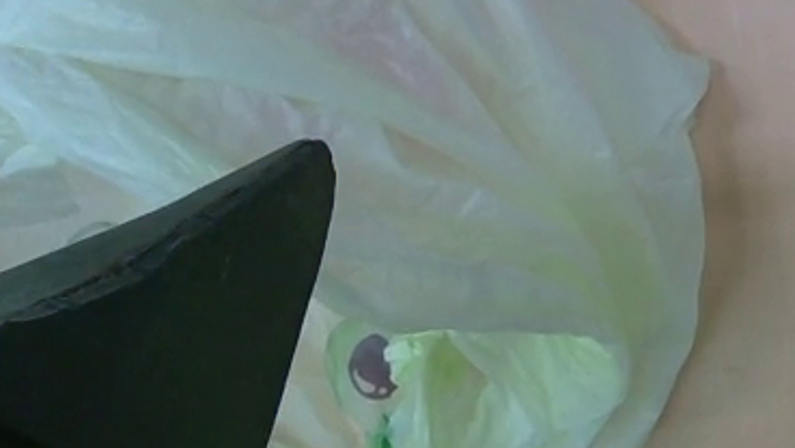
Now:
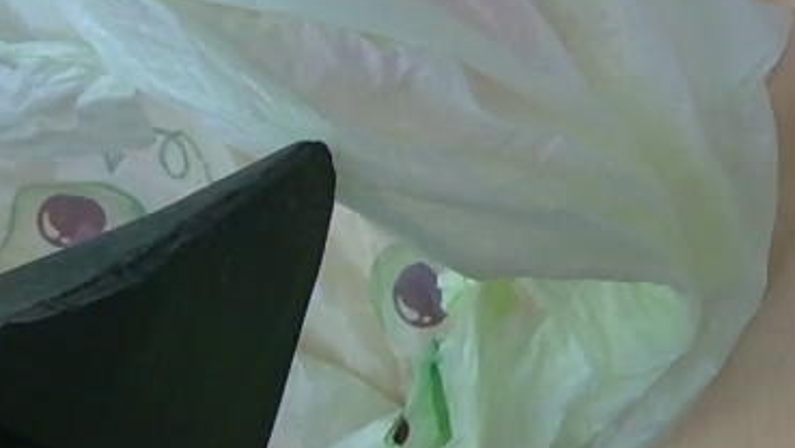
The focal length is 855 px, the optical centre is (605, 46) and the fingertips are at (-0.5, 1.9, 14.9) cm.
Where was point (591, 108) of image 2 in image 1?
[516, 165]
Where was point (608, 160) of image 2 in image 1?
[534, 213]
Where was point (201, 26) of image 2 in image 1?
[124, 94]
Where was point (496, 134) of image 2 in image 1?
[418, 191]
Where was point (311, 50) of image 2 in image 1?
[233, 114]
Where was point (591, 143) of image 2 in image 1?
[516, 198]
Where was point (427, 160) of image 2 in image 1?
[351, 218]
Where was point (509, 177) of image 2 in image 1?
[433, 233]
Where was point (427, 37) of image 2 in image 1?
[348, 99]
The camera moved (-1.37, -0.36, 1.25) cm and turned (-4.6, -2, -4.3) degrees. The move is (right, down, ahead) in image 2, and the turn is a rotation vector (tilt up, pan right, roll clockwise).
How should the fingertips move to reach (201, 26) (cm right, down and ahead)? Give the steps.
Match in image 1: (124, 94)
Lens distortion: too large to triangulate
Depth: about 16.9 cm
Right of the camera = (x - centre x) * depth / focal length = (201 - 605) * 16.9 / 855 = -8.0 cm
Down from the camera = (y - centre y) * depth / focal length = (26 - 46) * 16.9 / 855 = -0.4 cm
From the fingertips = (right, down, depth) - fingertips = (-8.0, -0.4, 16.9) - (-0.5, 1.9, 14.9) = (-7.5, -2.3, 2.0) cm
Between the fingers? no
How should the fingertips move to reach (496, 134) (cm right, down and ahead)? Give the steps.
Match in image 1: (418, 191)
Lens distortion: small
With the camera's turn undone = (418, 191) rotated by (4.6, 2, 4.3) degrees = (443, 107)
Disparity in x = 443 - 496 = -53 px
Pixels from centre = 443 - 605 = -162 px
Depth = (focal length * move right - pixels from centre * move ahead) / disparity = (855 * (-1.37) - (-162) * 1.25) / (-53) = (-1171.35 - (-202.5)) / (-53) = -968.85 / (-53) = 18.3 cm
Right of the camera = (x - centre x) * depth / focal length = (496 - 605) * 18.3 / 855 = -2.3 cm
Down from the camera = (y - centre y) * depth / focal length = (134 - 46) * 18.3 / 855 = 1.9 cm
From the fingertips = (right, down, depth) - fingertips = (-2.3, 1.9, 18.3) - (-0.5, 1.9, 14.9) = (-1.8, 0.0, 3.4) cm
Between the fingers? no
